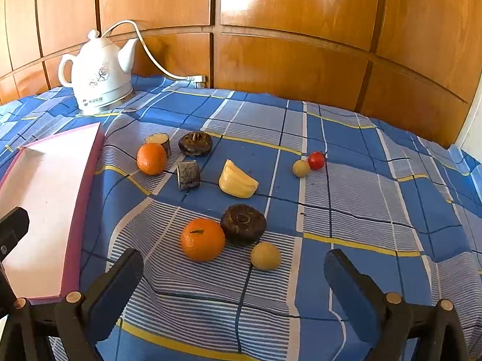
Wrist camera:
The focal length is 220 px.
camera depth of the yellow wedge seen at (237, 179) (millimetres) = 252
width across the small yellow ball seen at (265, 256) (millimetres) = 28
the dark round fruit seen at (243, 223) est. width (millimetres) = 42
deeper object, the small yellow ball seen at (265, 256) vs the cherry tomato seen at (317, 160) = cherry tomato
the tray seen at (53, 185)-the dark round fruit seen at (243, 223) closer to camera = dark round fruit
